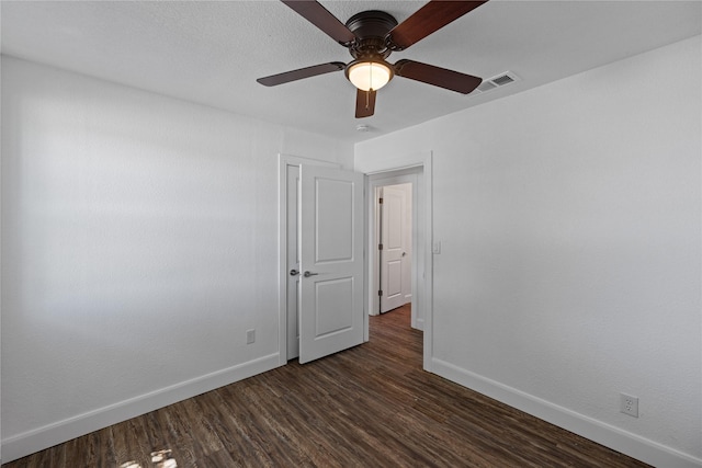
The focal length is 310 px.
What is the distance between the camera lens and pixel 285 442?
2.04m

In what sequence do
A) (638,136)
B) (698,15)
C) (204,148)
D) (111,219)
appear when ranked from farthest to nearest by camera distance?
(204,148) > (111,219) > (638,136) > (698,15)

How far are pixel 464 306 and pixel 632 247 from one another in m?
1.24

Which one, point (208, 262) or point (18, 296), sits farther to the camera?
point (208, 262)

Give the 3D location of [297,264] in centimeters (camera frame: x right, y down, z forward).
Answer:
(-57, 33, 328)

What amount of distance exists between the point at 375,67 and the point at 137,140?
6.42ft

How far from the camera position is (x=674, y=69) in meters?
1.75

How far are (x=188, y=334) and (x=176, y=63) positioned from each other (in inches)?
80.2

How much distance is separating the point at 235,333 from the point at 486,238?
238 centimetres

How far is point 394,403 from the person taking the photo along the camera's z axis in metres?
2.47

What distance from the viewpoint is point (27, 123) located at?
194cm

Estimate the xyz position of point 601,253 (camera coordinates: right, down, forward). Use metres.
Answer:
(1.63, 0.13, 2.01)

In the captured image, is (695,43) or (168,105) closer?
(695,43)

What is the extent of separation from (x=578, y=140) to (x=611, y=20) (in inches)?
29.5

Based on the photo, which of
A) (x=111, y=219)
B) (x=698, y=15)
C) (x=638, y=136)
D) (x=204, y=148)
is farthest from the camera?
(x=204, y=148)

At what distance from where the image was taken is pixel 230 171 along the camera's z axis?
9.20ft

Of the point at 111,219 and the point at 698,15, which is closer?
the point at 698,15

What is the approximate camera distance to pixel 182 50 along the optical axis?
1814 mm

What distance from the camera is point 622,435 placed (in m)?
1.91

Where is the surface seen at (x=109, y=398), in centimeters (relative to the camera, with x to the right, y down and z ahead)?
(-173, 118, 221)

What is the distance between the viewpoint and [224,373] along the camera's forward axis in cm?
275

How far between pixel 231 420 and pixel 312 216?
6.12ft

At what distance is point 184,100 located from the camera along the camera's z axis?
2.54m
